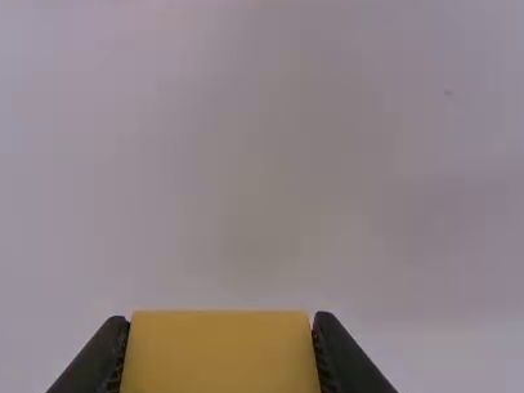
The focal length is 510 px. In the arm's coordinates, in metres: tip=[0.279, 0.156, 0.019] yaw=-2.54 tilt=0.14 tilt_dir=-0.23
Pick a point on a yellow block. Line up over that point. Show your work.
Yellow block: at (218, 366)
Spot straight below the gripper: (222, 344)
Error right in the picture ≈ 0.000 m
Error up in the picture ≈ 0.006 m (measured parallel to the ground, though from here the point appears below the landing spot)
Picture right, in the arm's axes = (cos(yaw), sin(yaw)) = (cos(-2.54), sin(-2.54)) = (-0.824, -0.566)
Picture up, in the arm's axes = (-sin(yaw), cos(yaw)) = (0.566, -0.824)
Move = error right × picture right + error up × picture up = 0.000 × (-0.824, -0.566) + 0.006 × (0.566, -0.824) = (0.003, -0.005) m
Goal = tip + move = (0.279, 0.156) + (0.003, -0.005) = (0.282, 0.151) m
Length of the move = √(0.003² + (-0.005)²) = 0.006 m
Lined up before the move (within 0.02 m)? 0.006 < 0.02, so yes
